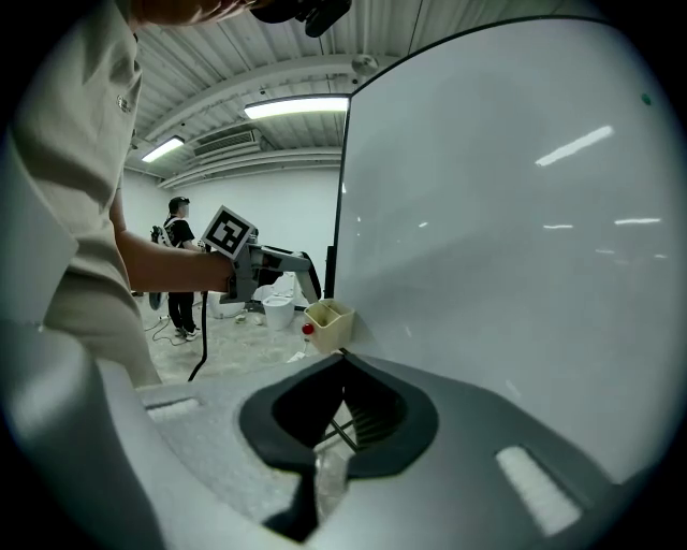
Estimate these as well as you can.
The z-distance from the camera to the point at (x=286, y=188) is 252 cm.
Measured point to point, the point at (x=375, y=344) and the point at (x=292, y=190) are 285 cm apart.
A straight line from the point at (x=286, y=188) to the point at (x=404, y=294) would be 291 cm long.
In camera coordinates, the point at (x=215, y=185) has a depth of 255 cm.
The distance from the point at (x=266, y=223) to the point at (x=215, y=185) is 157 cm.
